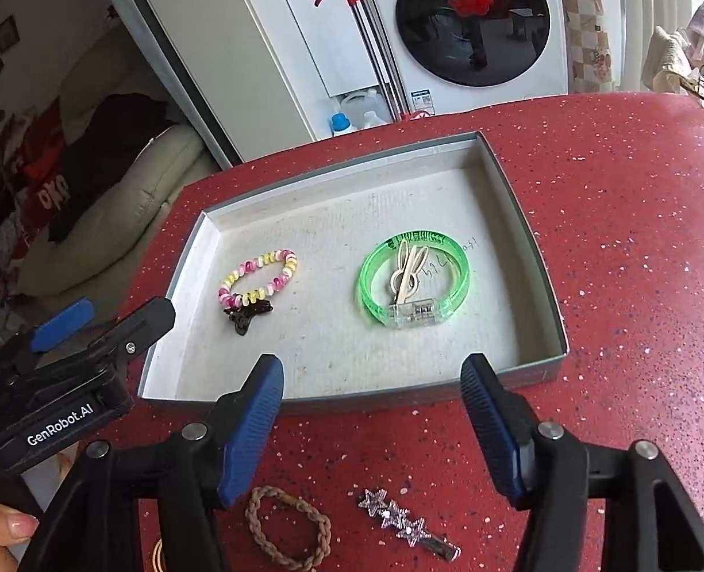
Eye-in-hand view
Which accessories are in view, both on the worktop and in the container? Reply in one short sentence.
There is a beaded bracelet, a green band, a small dark clip, a pale clip, a braided brown band, a sparkly hair clip and part of a thin gold-coloured loop.
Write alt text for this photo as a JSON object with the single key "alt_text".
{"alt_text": "A gripper reaches towards a shallow box of hair accessories and bracelets on a red speckled surface, with a white washing machine behind."}
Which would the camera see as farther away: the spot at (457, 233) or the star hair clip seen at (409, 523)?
spot at (457, 233)
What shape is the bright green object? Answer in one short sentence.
It is a round ring.
